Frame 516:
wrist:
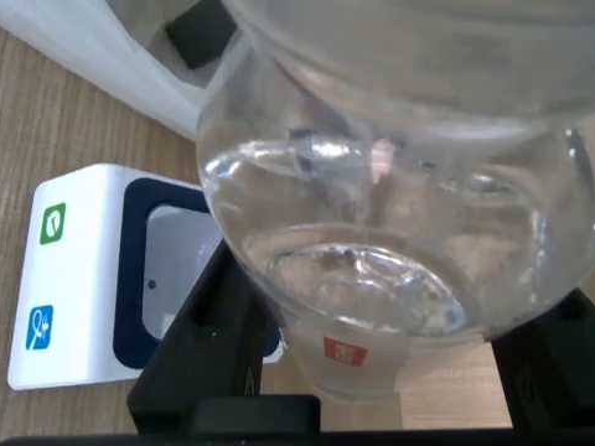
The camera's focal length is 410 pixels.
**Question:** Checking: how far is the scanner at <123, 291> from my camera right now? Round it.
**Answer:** 17 centimetres

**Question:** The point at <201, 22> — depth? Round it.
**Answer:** 28 centimetres

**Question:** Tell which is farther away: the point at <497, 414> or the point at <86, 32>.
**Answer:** The point at <497, 414>

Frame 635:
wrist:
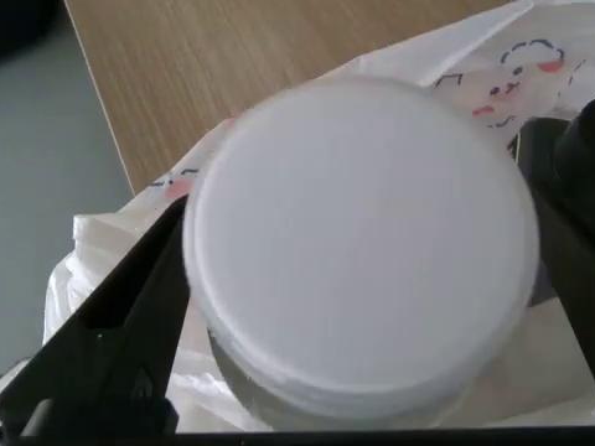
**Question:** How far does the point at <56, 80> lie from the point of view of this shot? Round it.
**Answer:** 120 centimetres

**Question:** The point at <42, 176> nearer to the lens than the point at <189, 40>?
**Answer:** No

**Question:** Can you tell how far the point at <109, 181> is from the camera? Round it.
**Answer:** 106 centimetres

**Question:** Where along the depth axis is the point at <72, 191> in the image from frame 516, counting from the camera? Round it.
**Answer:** 19 centimetres

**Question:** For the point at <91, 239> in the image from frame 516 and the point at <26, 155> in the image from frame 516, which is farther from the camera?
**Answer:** The point at <26, 155> in the image from frame 516

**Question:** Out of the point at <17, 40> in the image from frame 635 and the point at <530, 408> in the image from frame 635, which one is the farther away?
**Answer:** The point at <17, 40> in the image from frame 635

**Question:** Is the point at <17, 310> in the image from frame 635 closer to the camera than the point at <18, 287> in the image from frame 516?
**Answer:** No

